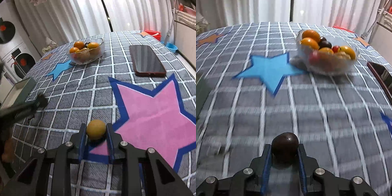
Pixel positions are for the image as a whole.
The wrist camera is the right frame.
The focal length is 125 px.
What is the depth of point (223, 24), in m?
1.078
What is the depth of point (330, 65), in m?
0.181
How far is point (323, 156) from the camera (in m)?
0.126
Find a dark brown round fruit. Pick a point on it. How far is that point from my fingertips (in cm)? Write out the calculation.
Where the fingertips would meet: at (284, 148), depth: about 13.1 cm
Dark brown round fruit: at (285, 145), depth: about 10.7 cm
Forward = object depth - fingertip depth = 10.7 - 13.1 = -2.4 cm
Right of the fingertips: about 0.1 cm
Down from the fingertips: about -0.9 cm
Distance = sqrt(forward^2 + right^2 + down^2) = sqrt((-2.4)^2 + 0.1^2 + (-0.9)^2) = 2.6 cm
